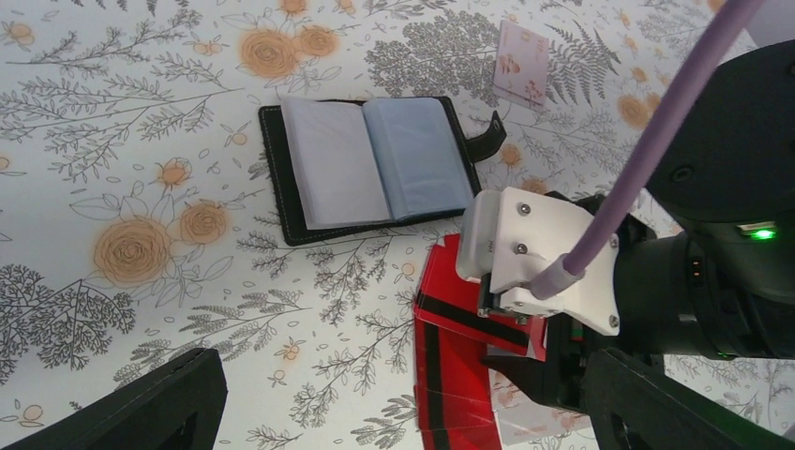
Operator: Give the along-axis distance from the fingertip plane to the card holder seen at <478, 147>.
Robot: 26.1 centimetres
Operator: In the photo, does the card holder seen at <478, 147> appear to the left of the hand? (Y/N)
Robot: N
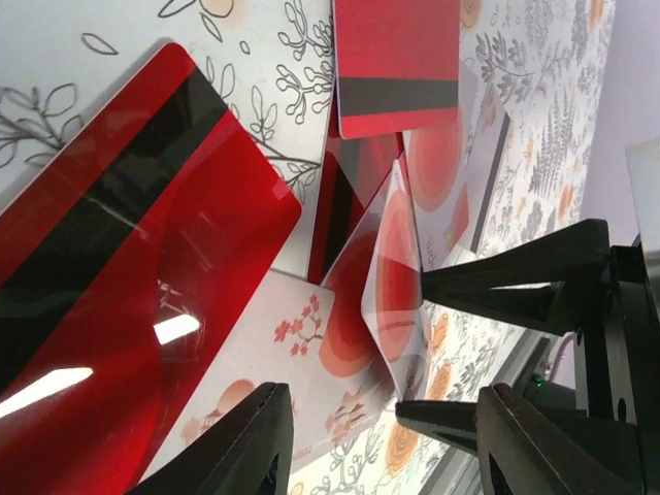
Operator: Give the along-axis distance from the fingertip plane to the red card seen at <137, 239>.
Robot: 0.6 centimetres
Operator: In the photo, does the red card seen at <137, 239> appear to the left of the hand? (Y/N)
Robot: Y
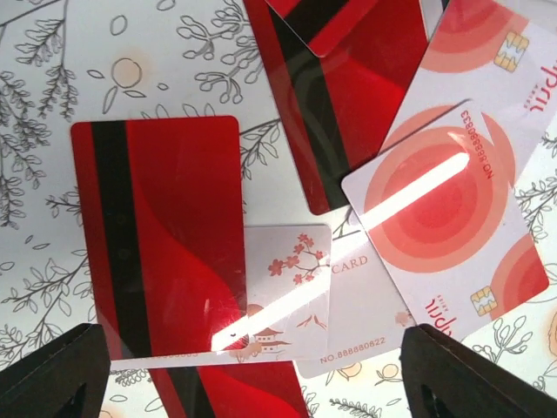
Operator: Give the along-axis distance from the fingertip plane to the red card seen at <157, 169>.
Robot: 4.6 centimetres
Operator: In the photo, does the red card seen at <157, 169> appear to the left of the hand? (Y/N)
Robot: Y
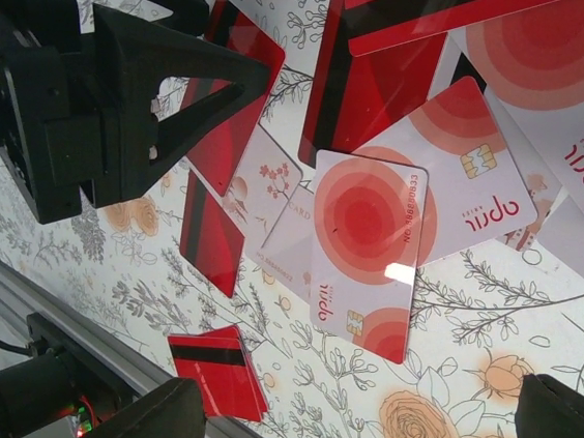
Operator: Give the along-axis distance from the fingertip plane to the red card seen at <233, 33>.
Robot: 15.8 centimetres
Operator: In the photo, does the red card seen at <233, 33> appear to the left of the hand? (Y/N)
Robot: Y
